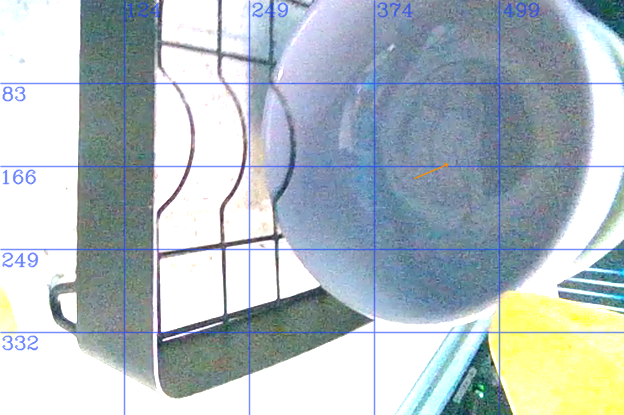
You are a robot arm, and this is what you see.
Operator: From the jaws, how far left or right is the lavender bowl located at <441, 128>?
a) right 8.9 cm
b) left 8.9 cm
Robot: a
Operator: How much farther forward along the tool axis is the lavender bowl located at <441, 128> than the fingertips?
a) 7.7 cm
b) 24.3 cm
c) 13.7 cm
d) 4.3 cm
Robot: c
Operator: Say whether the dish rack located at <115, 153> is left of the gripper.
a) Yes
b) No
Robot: a
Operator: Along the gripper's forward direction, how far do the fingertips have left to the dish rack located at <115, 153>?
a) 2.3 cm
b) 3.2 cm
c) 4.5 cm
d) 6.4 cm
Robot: d
